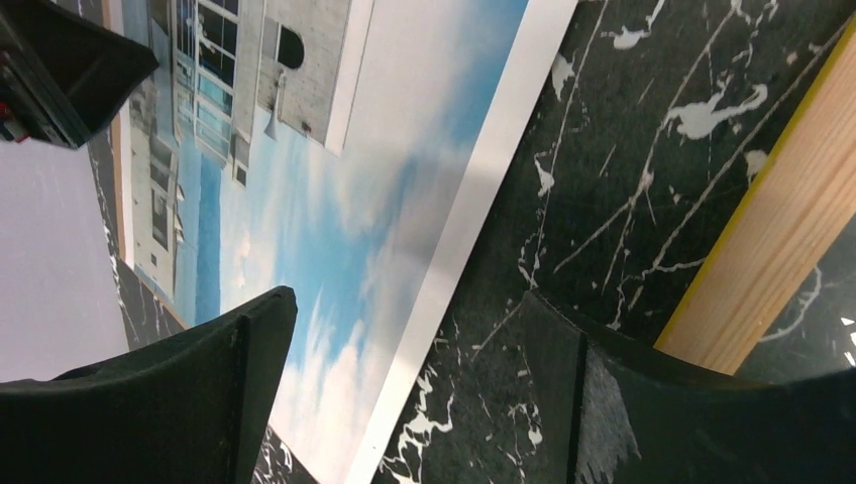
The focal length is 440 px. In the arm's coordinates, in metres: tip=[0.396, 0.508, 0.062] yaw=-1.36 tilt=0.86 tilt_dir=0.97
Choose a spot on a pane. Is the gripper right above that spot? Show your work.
Pane: pixel (212, 91)
Where the gripper would land: (460, 271)
Error right in the image: about -0.160 m
Error up in the image: about 0.074 m
Image right, in the arm's axes = (cos(yaw), sin(yaw)) = (cos(-1.36), sin(-1.36)) = (0.209, -0.978)
Image up, in the arm's axes = (-sin(yaw), cos(yaw)) = (0.978, 0.209)
Move = error right * image right + error up * image up = -0.160 * (0.209, -0.978) + 0.074 * (0.978, 0.209) = (0.039, 0.172) m
New position = tip + move = (0.396, 0.508) + (0.039, 0.172) = (0.435, 0.680) m
Length of the move = sqrt(0.039^2 + 0.172^2) = 0.176 m
Lined up (within 0.02 m)? 0.176 >= 0.02, so no
